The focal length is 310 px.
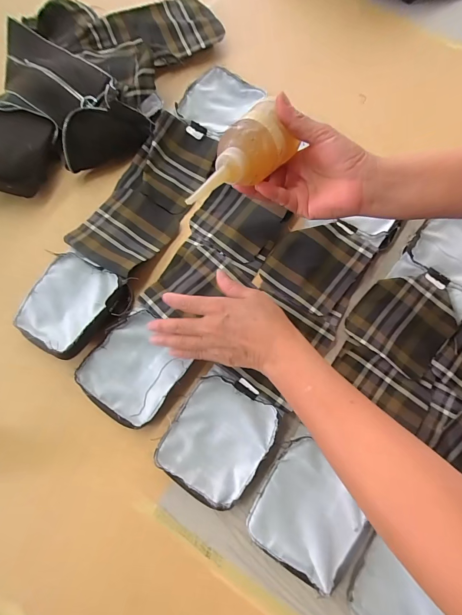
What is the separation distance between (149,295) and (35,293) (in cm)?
15.5

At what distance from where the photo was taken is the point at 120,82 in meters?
0.468

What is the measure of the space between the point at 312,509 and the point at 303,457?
0.181ft

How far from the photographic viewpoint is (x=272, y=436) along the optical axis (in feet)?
1.219

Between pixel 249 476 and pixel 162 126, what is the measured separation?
1.635 ft

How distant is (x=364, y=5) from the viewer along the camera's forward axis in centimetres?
60.1

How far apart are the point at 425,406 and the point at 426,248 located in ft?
0.710

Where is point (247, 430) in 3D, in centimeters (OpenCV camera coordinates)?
(2.0, 15.0, 38.0)

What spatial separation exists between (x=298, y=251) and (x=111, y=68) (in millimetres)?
399

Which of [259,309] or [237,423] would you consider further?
[237,423]

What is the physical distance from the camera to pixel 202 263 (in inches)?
17.60

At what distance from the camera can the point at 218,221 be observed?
467mm

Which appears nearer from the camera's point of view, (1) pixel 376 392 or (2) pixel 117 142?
(1) pixel 376 392

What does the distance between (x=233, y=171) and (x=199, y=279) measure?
0.586ft

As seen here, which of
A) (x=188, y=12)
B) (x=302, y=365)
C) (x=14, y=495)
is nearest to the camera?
(x=302, y=365)

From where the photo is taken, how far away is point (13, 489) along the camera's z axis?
1.232 ft

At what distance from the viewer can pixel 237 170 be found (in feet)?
0.939

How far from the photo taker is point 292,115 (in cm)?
30.4

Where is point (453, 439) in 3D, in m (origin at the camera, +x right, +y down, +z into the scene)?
(0.275, 0.164, 0.385)

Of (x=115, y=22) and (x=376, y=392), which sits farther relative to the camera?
(x=115, y=22)

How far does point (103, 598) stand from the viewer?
0.346 m

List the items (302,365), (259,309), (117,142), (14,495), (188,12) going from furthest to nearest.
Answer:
1. (188,12)
2. (117,142)
3. (14,495)
4. (259,309)
5. (302,365)

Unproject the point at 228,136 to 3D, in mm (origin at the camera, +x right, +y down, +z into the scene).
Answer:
(-3, -162, 295)
